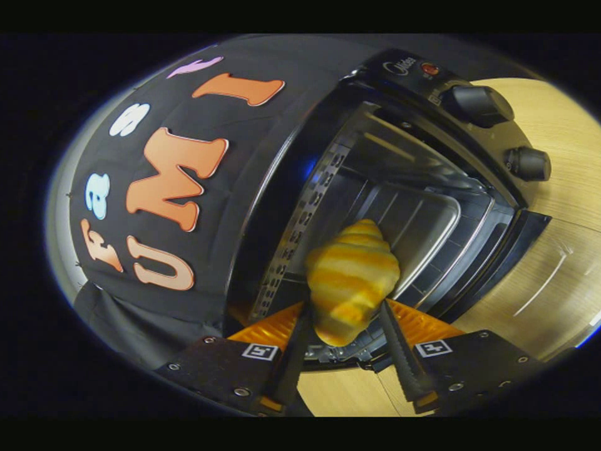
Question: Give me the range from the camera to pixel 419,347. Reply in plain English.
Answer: Relative to the camera, pixel 419,347 sits at a depth of 5.9 centimetres.

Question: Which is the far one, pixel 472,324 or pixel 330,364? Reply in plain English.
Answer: Of pixel 472,324 and pixel 330,364, the one sitting further away is pixel 330,364.

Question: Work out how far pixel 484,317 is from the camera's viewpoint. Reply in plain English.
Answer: The range from the camera to pixel 484,317 is 10.8 centimetres.

